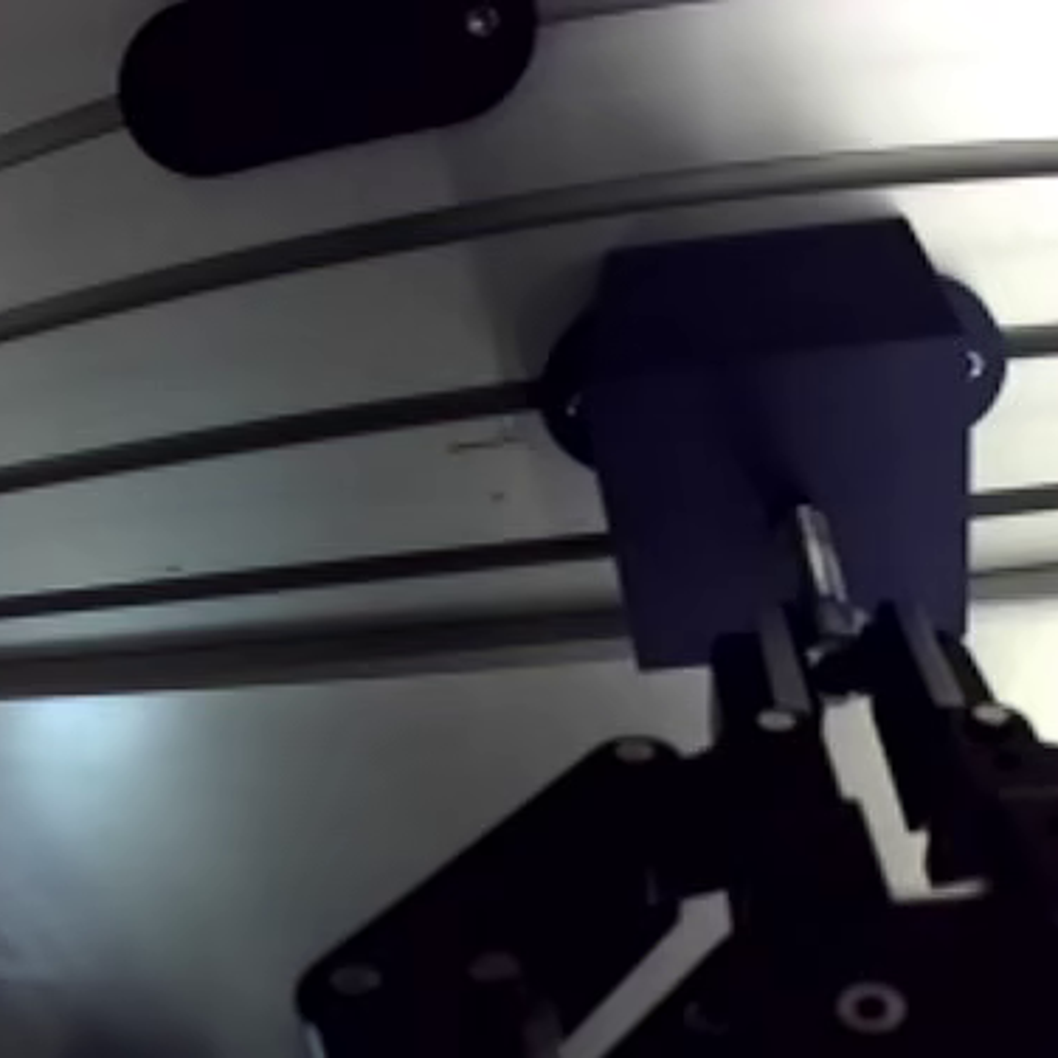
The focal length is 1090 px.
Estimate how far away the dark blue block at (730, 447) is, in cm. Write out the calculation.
Real size ≈ 7.9 cm
Edges: (583, 466), (982, 415)
Apparent size = sqrt((982 - 583)^2 + (466 - 415)^2) = 402 px
Distance = focal length * real size / apparent size = 1090 * 7.9 / 402 = 21.4 cm
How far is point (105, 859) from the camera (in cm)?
40.1
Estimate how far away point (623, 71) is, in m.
0.233
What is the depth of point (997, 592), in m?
0.309
